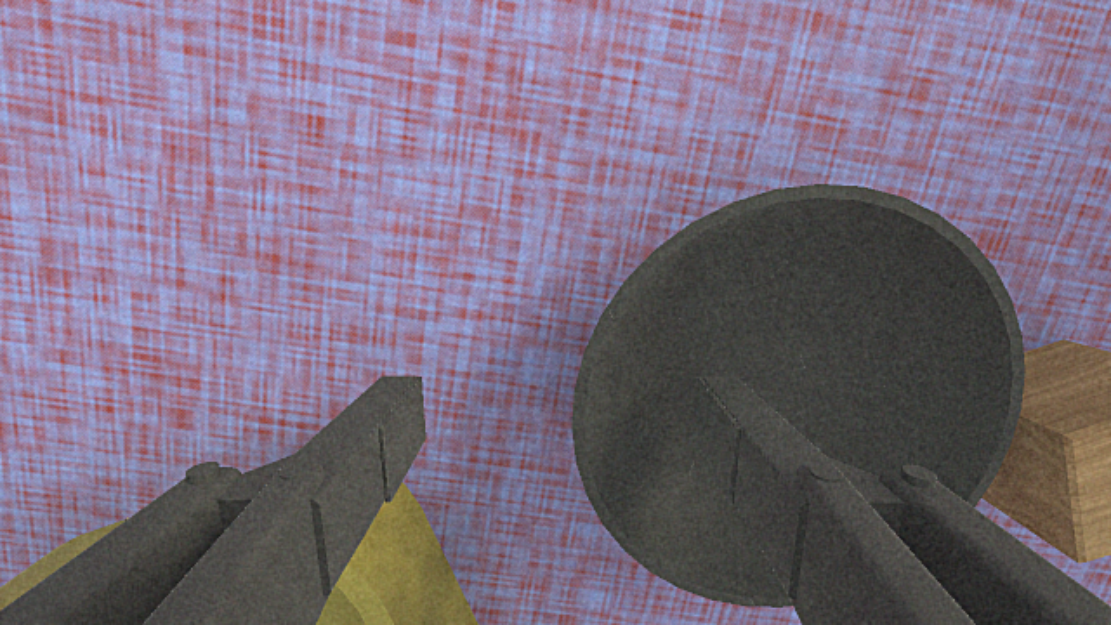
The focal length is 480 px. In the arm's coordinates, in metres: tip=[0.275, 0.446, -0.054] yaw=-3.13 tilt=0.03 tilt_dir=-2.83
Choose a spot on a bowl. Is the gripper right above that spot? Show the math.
Bowl: at (815, 341)
Going straight down, the gripper lands at: (557, 386)
Error right in the image: about 0.075 m
Error up in the image: about 0.015 m
Image right, in the arm's axes = (cos(yaw), sin(yaw)) = (cos(-3.13), sin(-3.13)) = (-1.000, -0.012)
Image up, in the arm's axes = (-sin(yaw), cos(yaw)) = (0.012, -1.000)
Move = error right * image right + error up * image up = 0.075 * (-1.000, -0.012) + 0.015 * (0.012, -1.000) = (-0.075, -0.016) m
Goal = tip + move = (0.275, 0.446) + (-0.075, -0.016) = (0.200, 0.430) m
Distance to move = sqrt((-0.075)^2 + (-0.016)^2) = 0.077 m
Lined up (within 0.02 m)? 0.077 >= 0.02, so no
